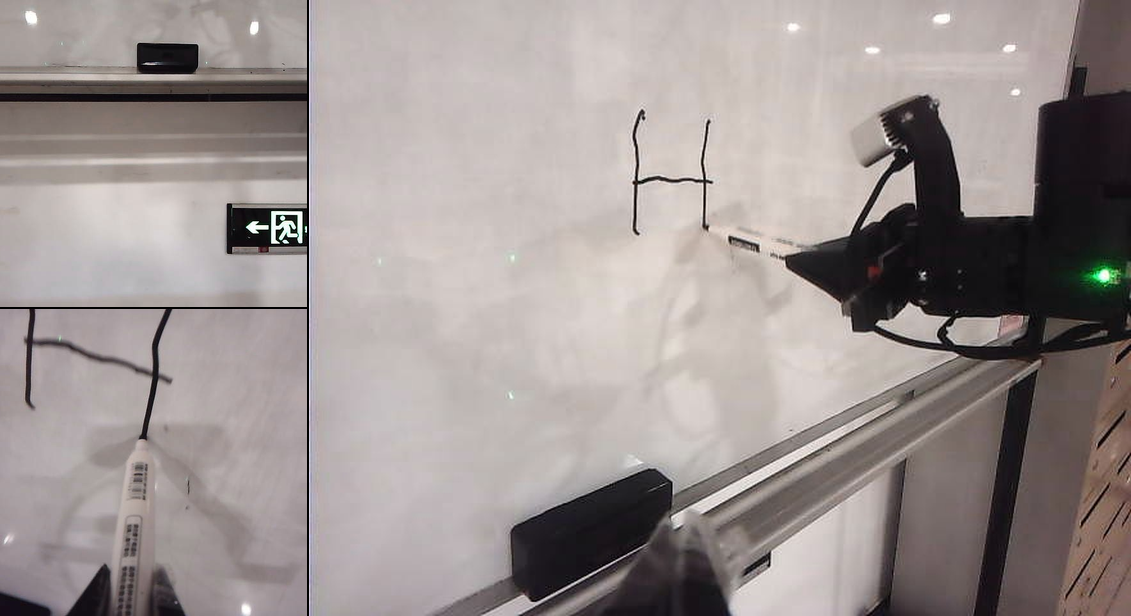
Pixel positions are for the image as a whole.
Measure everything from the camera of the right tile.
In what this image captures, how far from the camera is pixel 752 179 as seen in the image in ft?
1.61

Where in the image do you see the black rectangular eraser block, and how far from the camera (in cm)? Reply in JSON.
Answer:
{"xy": [593, 530], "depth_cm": 42.6}

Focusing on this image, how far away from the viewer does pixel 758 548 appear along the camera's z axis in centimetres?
51.3

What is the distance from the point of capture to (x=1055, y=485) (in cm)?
118.8

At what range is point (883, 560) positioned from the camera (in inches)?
60.93

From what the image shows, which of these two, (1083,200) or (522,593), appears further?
(522,593)

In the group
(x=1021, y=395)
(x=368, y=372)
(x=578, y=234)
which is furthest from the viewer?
(x=1021, y=395)

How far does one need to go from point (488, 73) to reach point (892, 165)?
235 millimetres

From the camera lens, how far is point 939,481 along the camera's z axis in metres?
1.39

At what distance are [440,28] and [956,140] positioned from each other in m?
0.61

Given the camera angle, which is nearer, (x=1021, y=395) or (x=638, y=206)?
(x=638, y=206)

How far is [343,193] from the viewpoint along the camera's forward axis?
0.29 meters

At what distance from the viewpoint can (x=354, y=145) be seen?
0.29 metres

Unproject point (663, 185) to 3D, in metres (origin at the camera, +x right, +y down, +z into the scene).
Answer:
(-0.050, -0.091, 0.426)

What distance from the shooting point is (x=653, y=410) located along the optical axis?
47.6 centimetres

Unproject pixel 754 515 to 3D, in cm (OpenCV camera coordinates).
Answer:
(2.3, 19.7, 56.0)

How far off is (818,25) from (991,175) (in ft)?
1.42

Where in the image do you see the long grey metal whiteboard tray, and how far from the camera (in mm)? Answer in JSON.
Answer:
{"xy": [849, 456], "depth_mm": 672}

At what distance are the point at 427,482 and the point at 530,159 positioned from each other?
0.678ft
